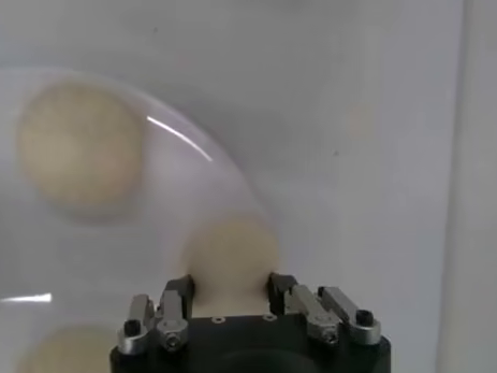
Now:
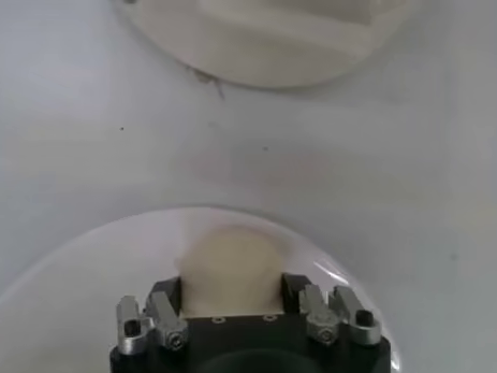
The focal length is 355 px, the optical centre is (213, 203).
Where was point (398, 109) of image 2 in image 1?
[302, 13]
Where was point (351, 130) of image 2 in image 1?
[253, 26]
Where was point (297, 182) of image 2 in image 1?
[194, 68]
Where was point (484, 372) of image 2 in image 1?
[351, 261]
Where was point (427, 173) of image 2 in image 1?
[323, 80]
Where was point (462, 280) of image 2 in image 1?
[342, 181]
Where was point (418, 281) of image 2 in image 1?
[302, 177]
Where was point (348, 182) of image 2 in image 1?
[245, 76]
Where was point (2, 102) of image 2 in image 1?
out of view
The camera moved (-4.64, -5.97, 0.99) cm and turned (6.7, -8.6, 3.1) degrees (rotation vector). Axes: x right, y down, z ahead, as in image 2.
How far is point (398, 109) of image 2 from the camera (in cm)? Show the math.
Same point in image 1: (302, 13)
Lens distortion: small
Without the rotation = (302, 13) rotated by (-6.7, 8.6, -3.1) degrees = (345, 50)
Shift in y = 50 − 109 = -59 px
Pixels from centre = 50 − 203 = -153 px
Depth = (focal length × move down − pixels from centre × move ahead) ÷ shift = (355 × (-5.97) − (-153) × 0.99) ÷ (-59) = (-2119.35 − (-151.47)) ÷ (-59) = -1967.88 ÷ (-59) = 33.4 cm
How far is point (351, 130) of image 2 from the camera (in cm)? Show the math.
Same point in image 1: (253, 26)
Lens distortion: small
Without the rotation = (253, 26) rotated by (-6.7, 8.6, -3.1) degrees = (296, 68)
Shift in y = 68 − 130 = -62 px
Pixels from centre = 68 − 203 = -135 px
Depth = (focal length × move down − pixels from centre × move ahead) ÷ shift = (355 × (-5.97) − (-135) × 0.99) ÷ (-62) = (-2119.35 − (-133.65)) ÷ (-62) = -1985.7 ÷ (-62) = 32.0 cm
